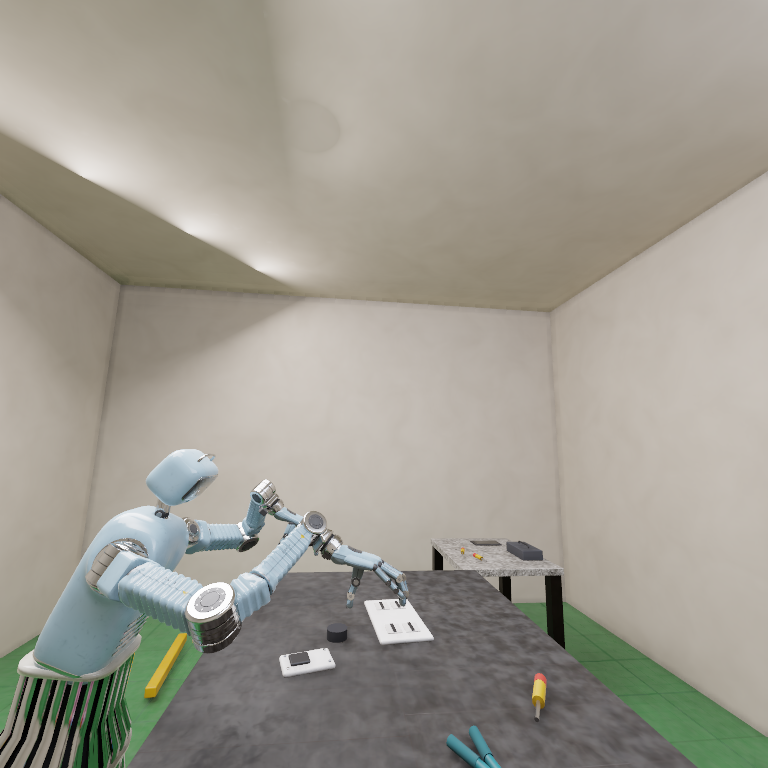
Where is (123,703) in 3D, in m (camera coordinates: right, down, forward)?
(-0.720, 0.883, 1.054)

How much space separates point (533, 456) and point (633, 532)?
1.044 meters

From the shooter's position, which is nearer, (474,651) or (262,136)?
(474,651)

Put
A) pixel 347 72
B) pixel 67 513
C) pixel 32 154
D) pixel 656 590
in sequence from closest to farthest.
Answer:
1. pixel 347 72
2. pixel 32 154
3. pixel 656 590
4. pixel 67 513

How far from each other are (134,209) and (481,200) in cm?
206.9

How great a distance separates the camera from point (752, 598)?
1.885 meters

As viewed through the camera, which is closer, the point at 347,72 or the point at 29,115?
the point at 347,72

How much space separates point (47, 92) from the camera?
155.1 centimetres

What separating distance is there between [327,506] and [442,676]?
245.8 centimetres

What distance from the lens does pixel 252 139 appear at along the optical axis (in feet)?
5.794

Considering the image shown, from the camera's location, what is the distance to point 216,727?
2.469 feet

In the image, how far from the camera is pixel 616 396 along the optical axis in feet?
9.418

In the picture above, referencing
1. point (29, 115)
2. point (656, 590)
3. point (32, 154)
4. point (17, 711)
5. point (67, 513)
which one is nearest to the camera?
point (17, 711)

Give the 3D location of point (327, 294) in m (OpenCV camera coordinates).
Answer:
(-0.522, -0.827, 3.522)

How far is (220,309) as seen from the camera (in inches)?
136.51

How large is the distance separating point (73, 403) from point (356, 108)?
286.3 centimetres

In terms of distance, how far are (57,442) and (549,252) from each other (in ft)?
12.298

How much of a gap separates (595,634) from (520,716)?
2.609 m

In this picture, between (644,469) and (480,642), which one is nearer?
(480,642)

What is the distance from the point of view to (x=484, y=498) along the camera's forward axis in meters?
3.459

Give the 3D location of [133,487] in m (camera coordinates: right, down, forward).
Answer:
(-2.061, 0.852, 3.138)

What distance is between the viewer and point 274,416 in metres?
3.365

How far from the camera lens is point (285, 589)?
58.80 inches
